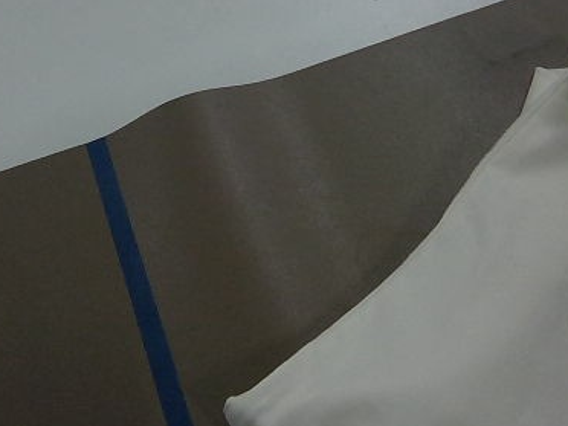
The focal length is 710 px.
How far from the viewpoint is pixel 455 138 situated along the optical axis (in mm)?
348

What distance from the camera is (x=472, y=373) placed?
0.986ft

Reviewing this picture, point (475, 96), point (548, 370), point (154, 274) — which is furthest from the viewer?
point (475, 96)

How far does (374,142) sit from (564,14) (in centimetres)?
13.0

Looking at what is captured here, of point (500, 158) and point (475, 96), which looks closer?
point (500, 158)

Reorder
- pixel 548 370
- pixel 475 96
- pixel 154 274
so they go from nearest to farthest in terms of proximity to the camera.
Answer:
pixel 548 370, pixel 154 274, pixel 475 96

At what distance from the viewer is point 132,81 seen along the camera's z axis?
19.48 inches

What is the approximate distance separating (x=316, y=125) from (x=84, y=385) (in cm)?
16.1

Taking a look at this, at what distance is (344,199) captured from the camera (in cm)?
33.5

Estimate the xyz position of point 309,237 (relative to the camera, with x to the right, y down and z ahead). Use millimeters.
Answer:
(11, 11, 327)

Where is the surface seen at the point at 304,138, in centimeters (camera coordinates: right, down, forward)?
(1.0, -3.7, 34.9)

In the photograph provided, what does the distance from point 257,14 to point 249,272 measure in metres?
0.263

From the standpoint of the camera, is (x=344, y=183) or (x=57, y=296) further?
(x=344, y=183)

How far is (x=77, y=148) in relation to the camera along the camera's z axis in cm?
34.9

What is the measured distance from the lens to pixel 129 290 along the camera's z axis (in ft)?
1.045

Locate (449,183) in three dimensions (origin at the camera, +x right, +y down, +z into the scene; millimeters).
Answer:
(78, -14, 338)

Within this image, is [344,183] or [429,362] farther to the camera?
[344,183]

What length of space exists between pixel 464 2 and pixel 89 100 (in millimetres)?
280

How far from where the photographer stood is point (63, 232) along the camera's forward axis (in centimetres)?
33.1

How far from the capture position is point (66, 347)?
30.8 centimetres

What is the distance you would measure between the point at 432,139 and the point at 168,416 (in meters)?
0.176

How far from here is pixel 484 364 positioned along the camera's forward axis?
30.2 centimetres

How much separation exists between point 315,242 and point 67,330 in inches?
4.58
